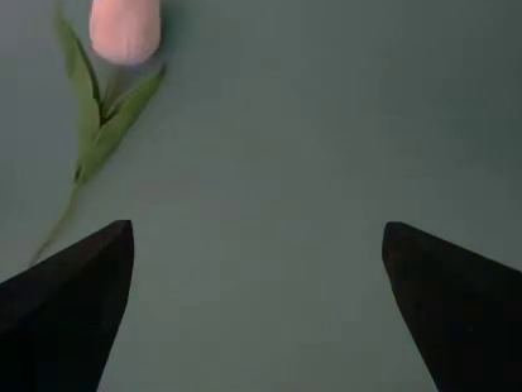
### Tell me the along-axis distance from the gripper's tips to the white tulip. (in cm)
about 9.6 cm

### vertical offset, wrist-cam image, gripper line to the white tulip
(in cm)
5.5 cm up

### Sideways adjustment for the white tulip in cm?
5.4 cm to the left

